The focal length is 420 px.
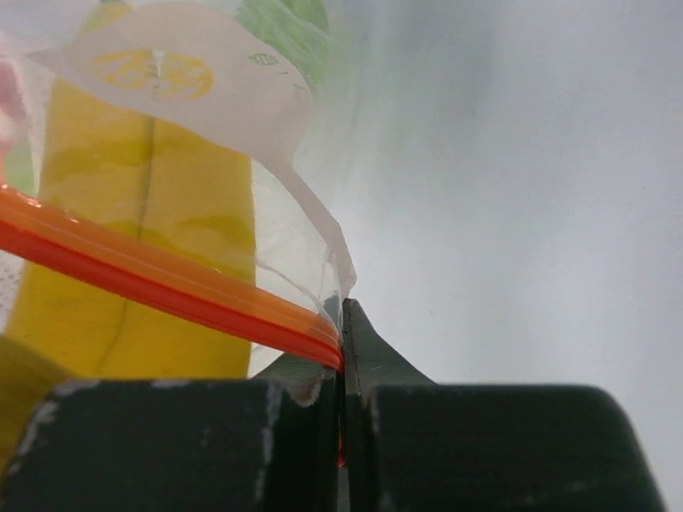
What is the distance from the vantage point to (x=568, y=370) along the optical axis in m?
0.310

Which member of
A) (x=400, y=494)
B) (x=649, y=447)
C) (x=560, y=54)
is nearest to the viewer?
(x=400, y=494)

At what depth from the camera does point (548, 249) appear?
0.968ft

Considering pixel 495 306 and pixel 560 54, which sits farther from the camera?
pixel 495 306

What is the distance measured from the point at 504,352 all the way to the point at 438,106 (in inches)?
7.67

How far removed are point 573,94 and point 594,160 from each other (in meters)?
0.044

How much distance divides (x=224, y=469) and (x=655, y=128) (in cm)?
31.0

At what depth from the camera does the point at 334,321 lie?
0.120 metres

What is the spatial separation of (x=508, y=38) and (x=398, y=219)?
145mm

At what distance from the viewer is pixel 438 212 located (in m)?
0.323

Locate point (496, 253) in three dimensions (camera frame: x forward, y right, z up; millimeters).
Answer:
(312, 113, 1)

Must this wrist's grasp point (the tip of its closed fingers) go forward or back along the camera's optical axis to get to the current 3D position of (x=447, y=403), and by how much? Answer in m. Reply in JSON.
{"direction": "back", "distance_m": 0.116}

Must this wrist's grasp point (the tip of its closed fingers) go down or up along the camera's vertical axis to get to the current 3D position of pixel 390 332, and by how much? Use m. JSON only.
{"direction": "down", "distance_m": 0.052}

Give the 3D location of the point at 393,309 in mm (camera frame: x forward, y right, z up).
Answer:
(362, 41, -48)

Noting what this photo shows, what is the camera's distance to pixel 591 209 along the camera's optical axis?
0.909ft

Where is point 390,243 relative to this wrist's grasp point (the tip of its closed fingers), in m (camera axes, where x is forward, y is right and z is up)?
(0.197, 0.038, 0.026)

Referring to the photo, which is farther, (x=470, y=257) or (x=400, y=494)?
(x=470, y=257)

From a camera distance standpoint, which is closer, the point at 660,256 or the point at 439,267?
the point at 660,256

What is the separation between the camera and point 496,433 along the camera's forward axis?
0.032 m

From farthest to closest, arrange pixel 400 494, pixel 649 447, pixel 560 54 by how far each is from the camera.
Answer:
pixel 649 447
pixel 560 54
pixel 400 494

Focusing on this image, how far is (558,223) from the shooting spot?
28.8cm

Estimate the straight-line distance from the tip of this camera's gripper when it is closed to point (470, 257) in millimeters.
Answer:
197

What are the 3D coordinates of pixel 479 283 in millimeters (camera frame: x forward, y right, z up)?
(323, 104, -22)

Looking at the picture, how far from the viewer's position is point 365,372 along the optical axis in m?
0.083

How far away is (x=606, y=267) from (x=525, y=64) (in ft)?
0.479

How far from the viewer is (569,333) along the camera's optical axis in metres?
0.303

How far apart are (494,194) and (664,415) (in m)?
0.196
